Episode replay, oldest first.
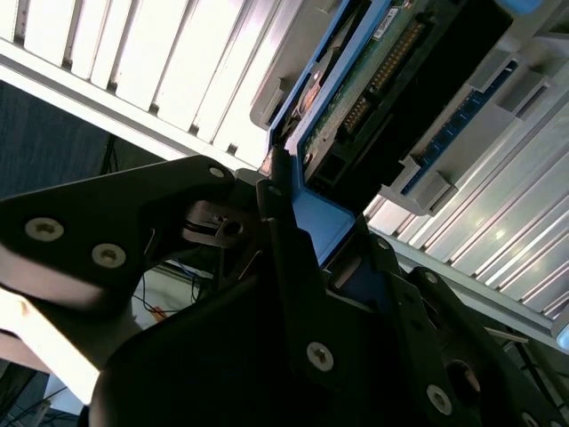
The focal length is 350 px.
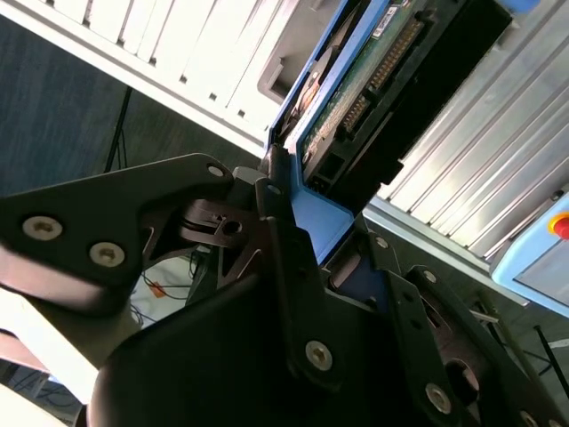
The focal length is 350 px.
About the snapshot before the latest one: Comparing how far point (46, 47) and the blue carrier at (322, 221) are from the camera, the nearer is the blue carrier at (322, 221).
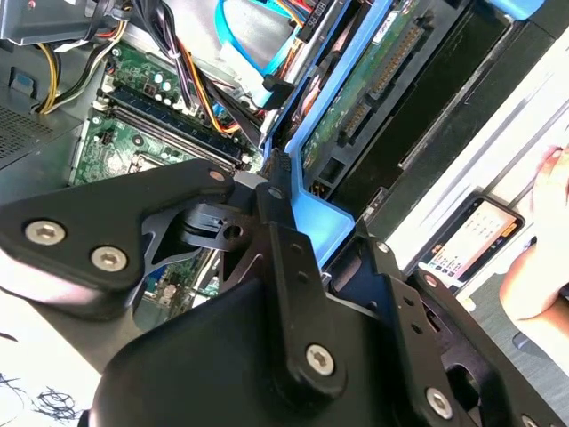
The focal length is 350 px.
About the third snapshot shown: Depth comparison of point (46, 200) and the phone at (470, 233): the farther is the phone at (470, 233).
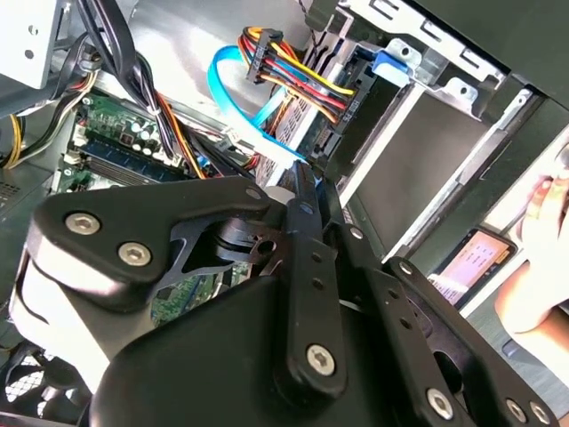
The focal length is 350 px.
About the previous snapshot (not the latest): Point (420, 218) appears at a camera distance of 16.8in.
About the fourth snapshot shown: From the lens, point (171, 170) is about 12.5in away.
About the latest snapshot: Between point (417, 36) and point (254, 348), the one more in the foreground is point (254, 348).
